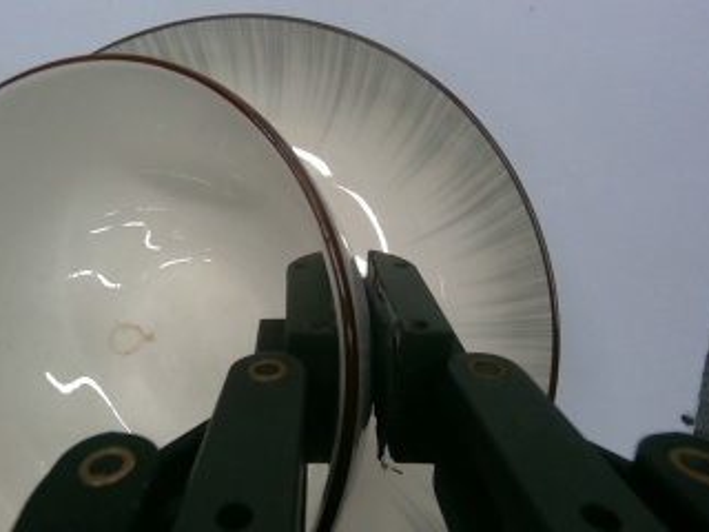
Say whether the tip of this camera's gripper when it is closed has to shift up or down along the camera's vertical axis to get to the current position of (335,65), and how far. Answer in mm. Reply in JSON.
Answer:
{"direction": "up", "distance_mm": 68}

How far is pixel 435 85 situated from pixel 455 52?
4.6 cm

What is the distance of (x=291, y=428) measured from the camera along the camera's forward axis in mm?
58

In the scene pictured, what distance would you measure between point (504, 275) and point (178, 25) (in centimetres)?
12.4

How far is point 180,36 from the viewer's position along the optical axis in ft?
0.482

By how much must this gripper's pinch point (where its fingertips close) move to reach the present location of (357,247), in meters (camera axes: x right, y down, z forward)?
(0.003, -0.013, 0.045)

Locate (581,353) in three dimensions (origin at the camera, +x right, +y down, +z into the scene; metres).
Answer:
(0.068, 0.026, 0.152)

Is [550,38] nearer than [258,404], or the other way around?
[258,404]

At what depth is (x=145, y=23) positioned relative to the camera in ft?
0.597

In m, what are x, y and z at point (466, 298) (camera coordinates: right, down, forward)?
(0.032, 0.009, 0.144)

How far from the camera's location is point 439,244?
0.148 meters

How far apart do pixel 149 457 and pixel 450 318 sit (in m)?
0.107

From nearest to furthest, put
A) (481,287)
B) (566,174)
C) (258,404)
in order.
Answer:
(258,404), (481,287), (566,174)

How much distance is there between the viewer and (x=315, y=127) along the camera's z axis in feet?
0.517

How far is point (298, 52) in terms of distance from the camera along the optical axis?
0.148 metres

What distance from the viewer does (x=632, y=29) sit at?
0.173m

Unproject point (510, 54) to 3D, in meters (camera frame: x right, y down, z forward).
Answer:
(0.054, -0.074, 0.173)

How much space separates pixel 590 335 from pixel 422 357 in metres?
0.099

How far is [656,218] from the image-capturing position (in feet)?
0.524

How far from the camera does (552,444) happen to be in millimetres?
57

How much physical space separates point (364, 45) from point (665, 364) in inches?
5.09

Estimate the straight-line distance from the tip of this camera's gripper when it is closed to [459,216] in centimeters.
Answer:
5.0

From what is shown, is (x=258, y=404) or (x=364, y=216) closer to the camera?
(x=258, y=404)

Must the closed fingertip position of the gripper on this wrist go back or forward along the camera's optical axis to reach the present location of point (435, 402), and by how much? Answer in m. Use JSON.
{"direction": "back", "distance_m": 0.037}

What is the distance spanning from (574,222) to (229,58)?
12.2cm

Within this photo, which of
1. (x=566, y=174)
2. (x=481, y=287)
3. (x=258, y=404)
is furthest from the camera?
(x=566, y=174)
